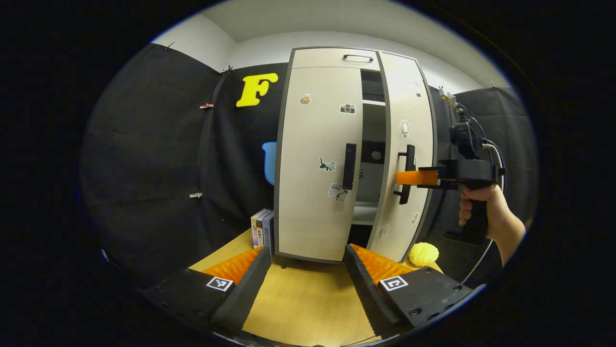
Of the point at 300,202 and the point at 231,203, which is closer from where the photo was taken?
the point at 300,202

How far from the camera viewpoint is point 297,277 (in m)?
0.532

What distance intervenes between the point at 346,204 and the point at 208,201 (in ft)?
3.295

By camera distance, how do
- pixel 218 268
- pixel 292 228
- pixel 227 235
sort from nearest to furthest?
pixel 218 268, pixel 292 228, pixel 227 235

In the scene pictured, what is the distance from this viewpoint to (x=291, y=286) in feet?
1.548

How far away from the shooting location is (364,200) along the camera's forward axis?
724 mm

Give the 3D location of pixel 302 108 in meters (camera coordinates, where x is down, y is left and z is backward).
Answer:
(-0.251, 0.015, -0.464)

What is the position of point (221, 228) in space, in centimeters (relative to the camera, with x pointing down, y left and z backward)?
(48.3, 69.2, -103.5)

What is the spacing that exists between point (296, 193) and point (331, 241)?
23.1 cm

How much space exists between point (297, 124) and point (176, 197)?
92.5 centimetres

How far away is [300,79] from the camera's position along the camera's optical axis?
454mm

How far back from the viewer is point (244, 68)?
0.854 meters

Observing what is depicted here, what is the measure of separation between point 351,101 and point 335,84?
0.094 metres

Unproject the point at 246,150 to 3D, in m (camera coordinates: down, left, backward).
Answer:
(-0.189, 0.397, -0.936)

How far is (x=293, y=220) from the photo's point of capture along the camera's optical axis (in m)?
0.516

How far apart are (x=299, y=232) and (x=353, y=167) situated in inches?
12.43

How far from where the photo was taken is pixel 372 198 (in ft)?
2.364

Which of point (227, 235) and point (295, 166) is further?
point (227, 235)

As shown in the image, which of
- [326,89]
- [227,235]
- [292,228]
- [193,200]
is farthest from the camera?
[227,235]

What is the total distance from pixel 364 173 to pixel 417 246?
0.520 metres

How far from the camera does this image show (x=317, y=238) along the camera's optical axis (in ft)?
1.661

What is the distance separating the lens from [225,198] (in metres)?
0.991

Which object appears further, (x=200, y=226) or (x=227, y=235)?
(x=227, y=235)
